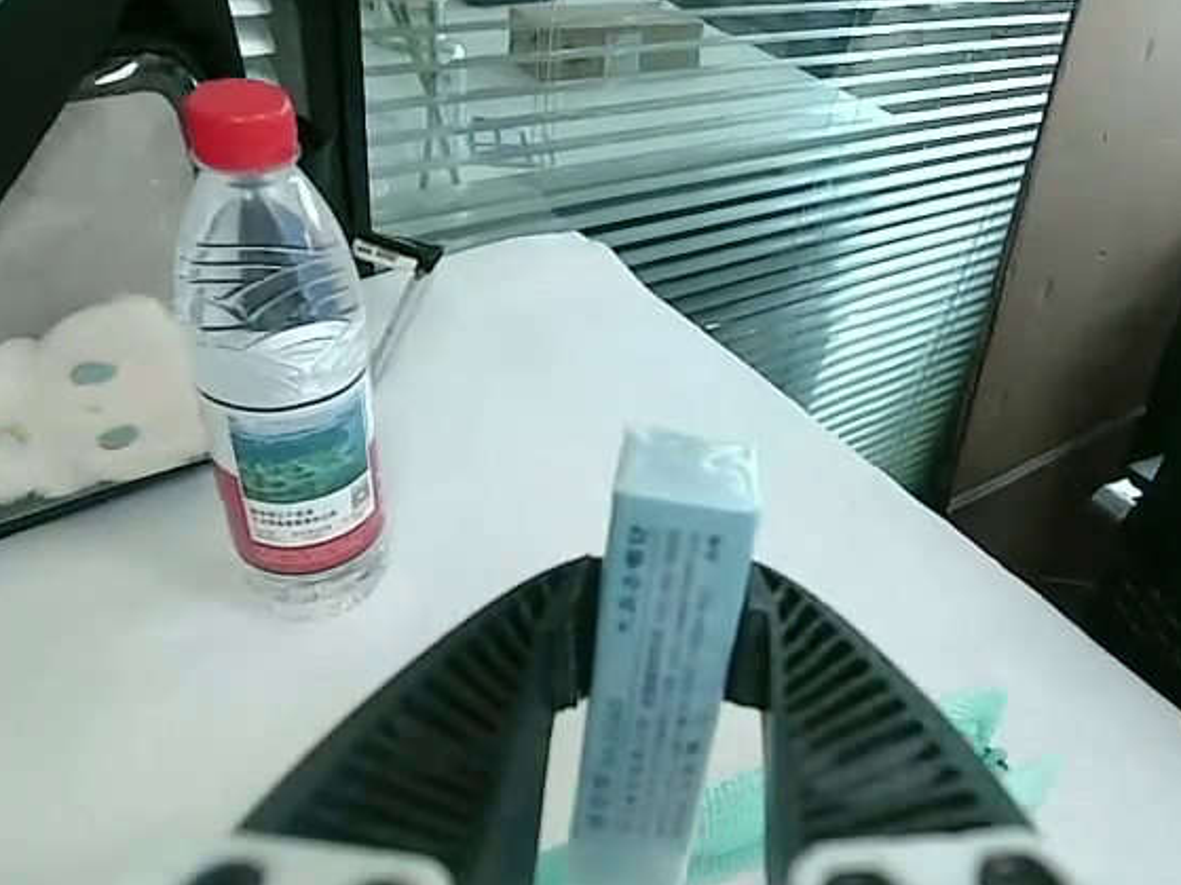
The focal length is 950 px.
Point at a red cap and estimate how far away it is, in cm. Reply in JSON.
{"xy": [244, 129], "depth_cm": 29.1}
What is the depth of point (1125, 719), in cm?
43.9
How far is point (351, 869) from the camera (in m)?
0.075
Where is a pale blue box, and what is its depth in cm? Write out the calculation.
Position in the image: (675, 537)
Opposite edges: (595, 657), (725, 679)
Apparent span = sqrt((725 - 595)^2 + (679 - 657)^2) = 132 px
Real span ≈ 1.8 cm
Distance from the camera = focal length * real span / apparent span = 950 * 1.8 / 132 = 13.0 cm
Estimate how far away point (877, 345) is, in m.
1.067
